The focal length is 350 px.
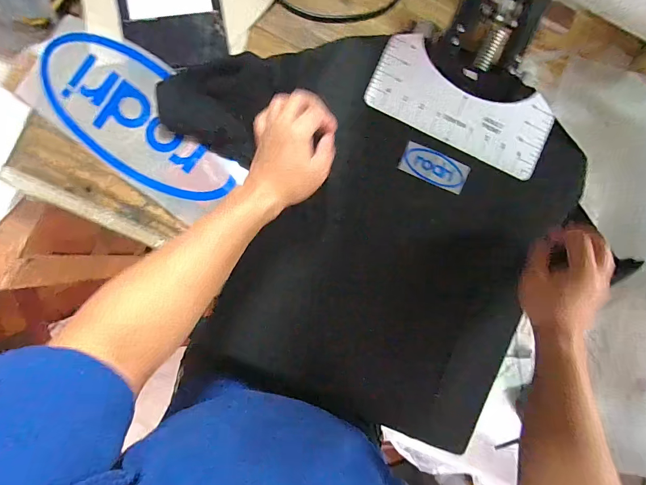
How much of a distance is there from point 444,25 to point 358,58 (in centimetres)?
21.0

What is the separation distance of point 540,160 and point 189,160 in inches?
20.98

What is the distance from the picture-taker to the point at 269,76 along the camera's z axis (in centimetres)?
56.0

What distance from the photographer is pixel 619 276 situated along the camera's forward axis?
0.637 m

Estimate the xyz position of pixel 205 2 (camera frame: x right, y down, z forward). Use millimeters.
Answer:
(-192, -392, 576)

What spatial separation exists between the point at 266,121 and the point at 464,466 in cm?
94.8

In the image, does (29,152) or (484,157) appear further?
(29,152)

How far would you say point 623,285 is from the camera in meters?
0.627

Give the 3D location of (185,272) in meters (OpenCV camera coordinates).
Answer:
(-0.129, 0.028, 0.331)

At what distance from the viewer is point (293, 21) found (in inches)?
23.83

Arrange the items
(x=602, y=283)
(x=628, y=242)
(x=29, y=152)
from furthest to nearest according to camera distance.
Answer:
(x=628, y=242) > (x=29, y=152) > (x=602, y=283)

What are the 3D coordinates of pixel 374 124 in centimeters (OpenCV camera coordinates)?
(6.9, -15.9, 47.6)

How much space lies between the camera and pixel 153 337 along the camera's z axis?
12.40 inches

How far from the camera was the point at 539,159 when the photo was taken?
494mm

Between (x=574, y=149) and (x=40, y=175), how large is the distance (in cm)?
81.3

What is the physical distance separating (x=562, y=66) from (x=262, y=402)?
768mm

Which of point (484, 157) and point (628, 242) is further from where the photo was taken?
point (628, 242)

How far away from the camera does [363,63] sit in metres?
0.483

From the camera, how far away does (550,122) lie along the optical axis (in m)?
0.497

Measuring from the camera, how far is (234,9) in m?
0.579

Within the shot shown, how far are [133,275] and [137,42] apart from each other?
0.454 meters

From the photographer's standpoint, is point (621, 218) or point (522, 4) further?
point (621, 218)

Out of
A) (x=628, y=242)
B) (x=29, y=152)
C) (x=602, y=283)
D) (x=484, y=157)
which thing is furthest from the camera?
(x=628, y=242)
